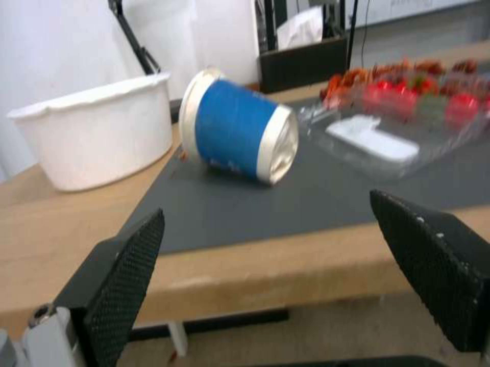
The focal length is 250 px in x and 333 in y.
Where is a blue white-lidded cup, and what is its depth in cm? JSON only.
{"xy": [237, 133], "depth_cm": 24.7}
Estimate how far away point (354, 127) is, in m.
0.320
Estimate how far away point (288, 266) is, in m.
0.164
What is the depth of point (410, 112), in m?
0.297
